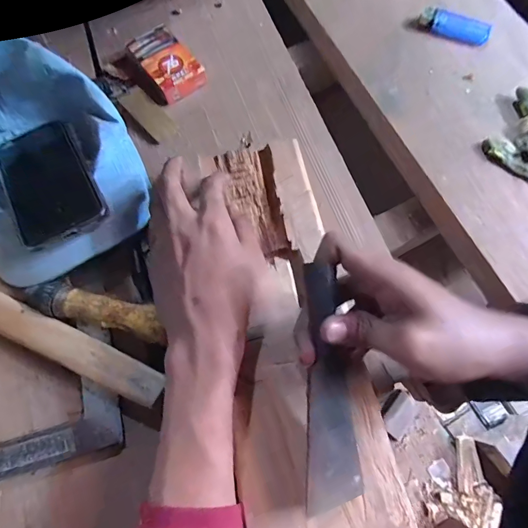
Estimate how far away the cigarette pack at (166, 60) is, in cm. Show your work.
Endpoints: (138, 37), (188, 96)
Actual size ≈ 8.5 cm
Apparent size = √((188 - 138)² + (96 - 37)²) = 77 px
Focal length ≈ 370 px
Distance from the camera = focal length · actual size / apparent size = 370 · 8.5 / 77 = 40.8 cm
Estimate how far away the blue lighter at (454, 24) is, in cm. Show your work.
Endpoints: (419, 15), (489, 38)
Actual size ≈ 8.6 cm
Apparent size = √((489 - 419)² + (38 - 15)²) = 74 px
Distance from the camera = focal length · actual size / apparent size = 370 · 8.6 / 74 = 43.0 cm
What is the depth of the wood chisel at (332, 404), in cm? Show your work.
Endpoints: (331, 263), (332, 509)
Actual size ≈ 16.6 cm
Apparent size = √((332 - 331)² + (509 - 263)²) = 246 px
Distance from the camera = focal length · actual size / apparent size = 370 · 16.6 / 246 = 25.0 cm
